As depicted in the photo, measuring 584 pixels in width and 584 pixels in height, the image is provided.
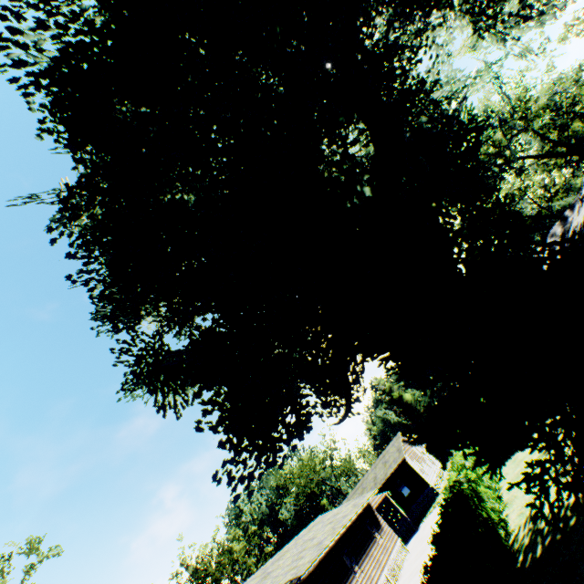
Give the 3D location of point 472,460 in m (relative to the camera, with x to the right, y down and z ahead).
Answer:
(10.66, 9.95, 17.27)

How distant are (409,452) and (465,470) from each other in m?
23.9

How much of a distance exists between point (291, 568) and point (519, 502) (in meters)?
12.8

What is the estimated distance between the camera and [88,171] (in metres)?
16.3

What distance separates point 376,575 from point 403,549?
5692 millimetres

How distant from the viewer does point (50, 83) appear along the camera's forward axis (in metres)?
10.0

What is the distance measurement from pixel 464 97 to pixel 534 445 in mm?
17263

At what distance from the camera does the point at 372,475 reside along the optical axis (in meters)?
36.3

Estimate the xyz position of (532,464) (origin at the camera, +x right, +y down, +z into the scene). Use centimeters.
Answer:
(642, 459, 779)

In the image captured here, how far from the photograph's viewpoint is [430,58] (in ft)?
41.2

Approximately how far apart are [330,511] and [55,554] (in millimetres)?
21490

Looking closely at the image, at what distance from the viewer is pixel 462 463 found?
604 inches

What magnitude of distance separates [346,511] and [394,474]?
12.0 metres

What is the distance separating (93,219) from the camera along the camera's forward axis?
13.6m

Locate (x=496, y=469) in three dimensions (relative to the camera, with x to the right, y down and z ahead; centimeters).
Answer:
(1332, 1154, 1898)

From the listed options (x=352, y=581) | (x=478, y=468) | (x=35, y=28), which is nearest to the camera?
(x=35, y=28)

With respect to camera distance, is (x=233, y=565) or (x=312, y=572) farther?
(x=233, y=565)

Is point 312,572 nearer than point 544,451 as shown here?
No

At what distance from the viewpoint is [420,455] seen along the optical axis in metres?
37.1

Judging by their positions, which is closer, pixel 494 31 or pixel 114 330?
pixel 494 31

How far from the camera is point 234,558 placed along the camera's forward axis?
49.8 meters

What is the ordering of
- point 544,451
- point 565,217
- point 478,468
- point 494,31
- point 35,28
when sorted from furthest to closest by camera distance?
1. point 565,217
2. point 478,468
3. point 544,451
4. point 494,31
5. point 35,28

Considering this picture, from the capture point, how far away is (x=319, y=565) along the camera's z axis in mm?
17625
